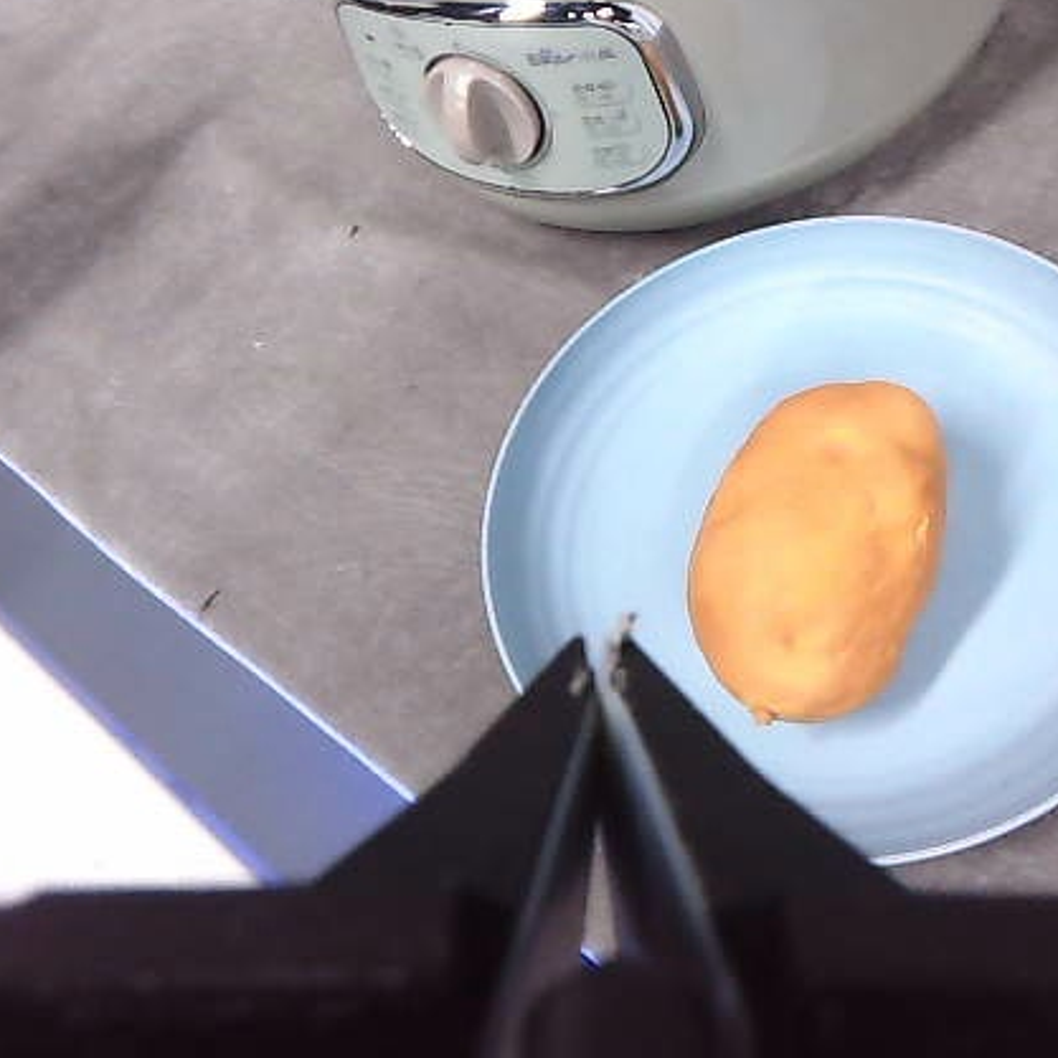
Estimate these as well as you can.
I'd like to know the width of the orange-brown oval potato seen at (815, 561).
5.9 cm.
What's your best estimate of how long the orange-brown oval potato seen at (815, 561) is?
9.2 cm.
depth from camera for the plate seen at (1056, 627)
30.6 cm.
